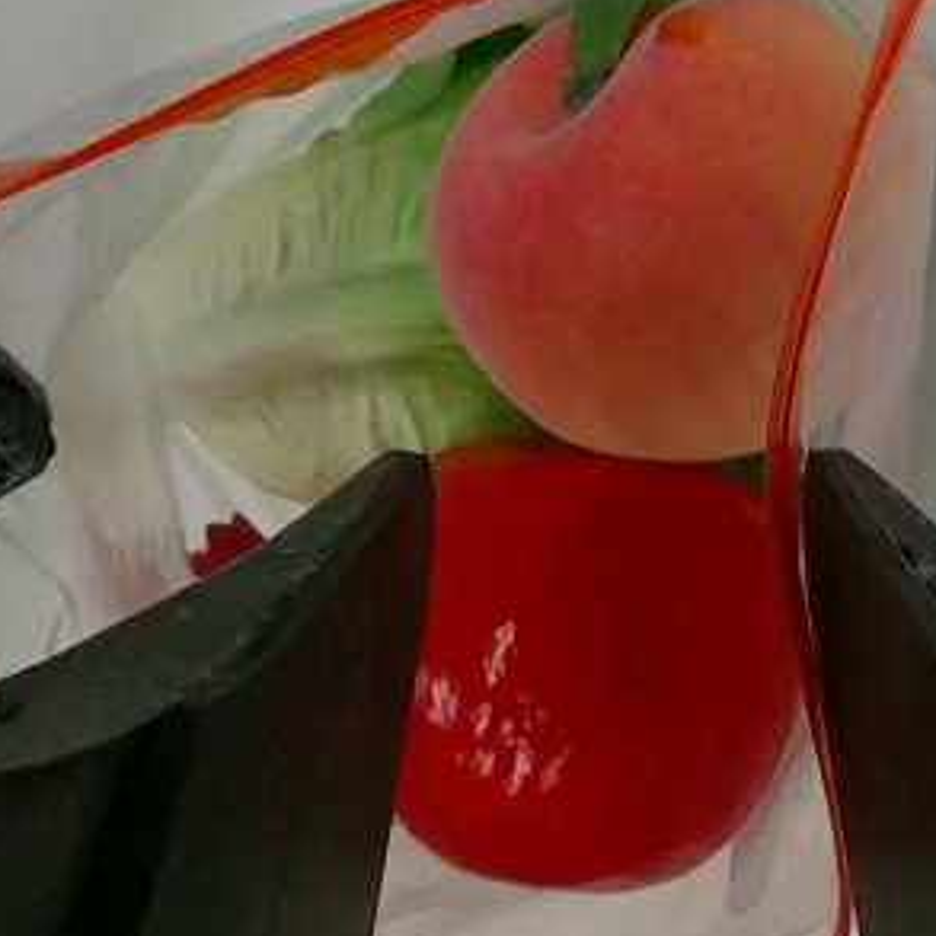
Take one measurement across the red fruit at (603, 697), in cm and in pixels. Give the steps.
Actual size ≈ 6.2 cm
Edges: (582, 885), (630, 460)
Size in the image = √((630 − 582)² + (885 − 460)²) = 428 px
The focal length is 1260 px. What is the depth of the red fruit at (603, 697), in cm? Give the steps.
Distance = focal length × actual size ÷ size in the image = 1260 × 6.2 ÷ 428 = 18.3 cm
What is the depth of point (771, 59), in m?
0.175
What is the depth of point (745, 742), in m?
0.186
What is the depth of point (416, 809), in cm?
18.4
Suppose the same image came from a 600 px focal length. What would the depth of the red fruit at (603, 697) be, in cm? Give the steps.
Distance = focal length × actual size ÷ size in the image = 600 × 6.2 ÷ 428 = 8.7 cm
